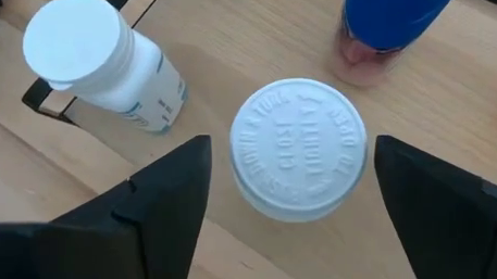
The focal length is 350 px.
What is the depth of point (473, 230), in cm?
6.4
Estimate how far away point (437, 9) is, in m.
0.14
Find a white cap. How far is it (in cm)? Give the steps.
Position in the image: (298, 150)
Opposite edges: (298, 78), (298, 222)
Span in the image = 222 - 78 = 144 px
Real span ≈ 4.3 cm
Distance = focal length · real span / span in the image = 350 · 4.3 / 144 = 10.5 cm
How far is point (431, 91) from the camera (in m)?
0.21
